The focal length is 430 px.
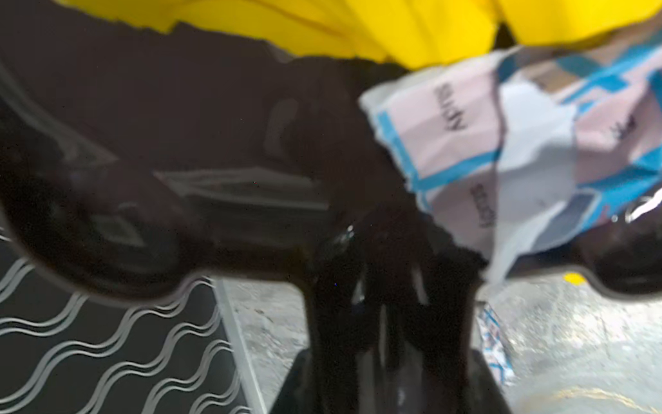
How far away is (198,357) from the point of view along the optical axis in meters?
0.58

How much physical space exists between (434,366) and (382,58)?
0.134ft

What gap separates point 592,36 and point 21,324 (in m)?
0.50

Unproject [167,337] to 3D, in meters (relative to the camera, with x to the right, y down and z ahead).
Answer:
(-0.178, 0.131, 0.550)

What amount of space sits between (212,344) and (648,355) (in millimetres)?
478

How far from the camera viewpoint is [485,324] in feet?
1.32

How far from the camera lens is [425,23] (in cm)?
5.8

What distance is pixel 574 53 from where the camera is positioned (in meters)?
0.06

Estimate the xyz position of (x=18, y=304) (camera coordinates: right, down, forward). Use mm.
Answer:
(-266, 73, 440)

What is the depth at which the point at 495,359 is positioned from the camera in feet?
1.33

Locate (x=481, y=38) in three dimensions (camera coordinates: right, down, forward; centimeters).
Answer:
(2.2, -2.3, 5.7)

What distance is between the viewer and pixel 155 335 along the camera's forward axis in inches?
21.25

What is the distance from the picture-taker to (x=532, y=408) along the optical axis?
39.7cm

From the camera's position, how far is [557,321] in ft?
1.21

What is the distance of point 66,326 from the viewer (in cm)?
46.8
